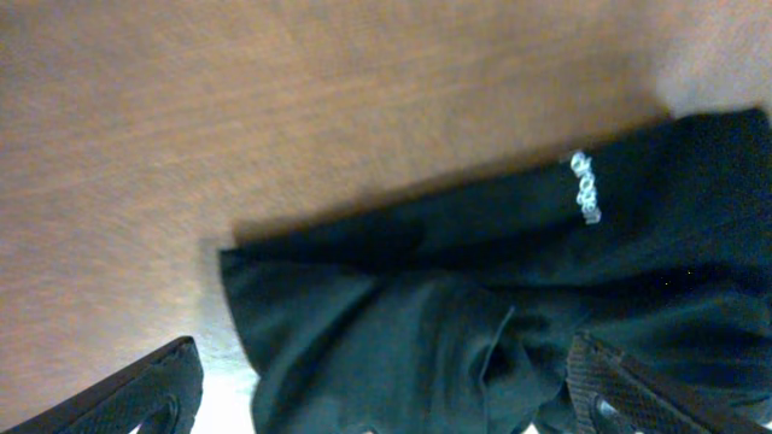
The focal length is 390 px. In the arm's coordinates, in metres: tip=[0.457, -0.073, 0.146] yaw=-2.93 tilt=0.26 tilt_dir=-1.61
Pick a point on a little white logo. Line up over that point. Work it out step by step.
Little white logo: pixel (580, 160)
Where the gripper would land: (369, 220)
Offset right in the image ≈ 0.133 m
Offset up in the image ≈ 0.040 m
Image right, in the arm's axes = (cos(yaw), sin(yaw)) = (cos(-2.93), sin(-2.93)) = (-0.978, -0.210)
Image up, in the arm's axes = (-sin(yaw), cos(yaw)) = (0.210, -0.978)
Move = offset right × image right + offset up × image up = 0.133 × (-0.978, -0.210) + 0.040 × (0.210, -0.978) = (-0.122, -0.067) m
New position = tip + move = (0.457, -0.073) + (-0.122, -0.067) = (0.335, -0.140) m
Distance to move = √((-0.122)² + (-0.067)²) = 0.139 m
Lined up before the move (within 0.02 m)? 0.139 ≥ 0.02, so no
